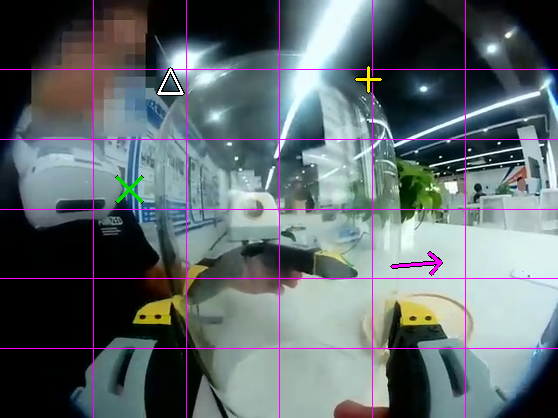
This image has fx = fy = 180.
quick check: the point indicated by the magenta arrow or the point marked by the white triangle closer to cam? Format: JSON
{"result": "point indicated by the magenta arrow"}

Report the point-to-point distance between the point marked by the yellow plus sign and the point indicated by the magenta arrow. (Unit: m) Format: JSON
{"result_m": 2.96}

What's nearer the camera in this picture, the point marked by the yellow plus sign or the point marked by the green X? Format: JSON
{"result": "point marked by the green X"}

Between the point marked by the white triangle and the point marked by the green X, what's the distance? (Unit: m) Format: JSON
{"result_m": 1.65}

